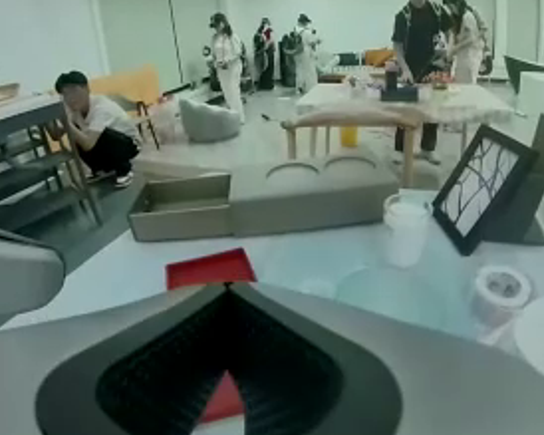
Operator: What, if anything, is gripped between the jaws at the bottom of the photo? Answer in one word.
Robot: Nothing
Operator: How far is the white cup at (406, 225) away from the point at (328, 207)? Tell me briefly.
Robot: Roughly 11.7 cm in a straight line.
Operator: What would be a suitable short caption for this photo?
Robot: Gripper over a cluttered white table
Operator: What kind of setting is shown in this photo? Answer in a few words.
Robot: A large indoor room with several people
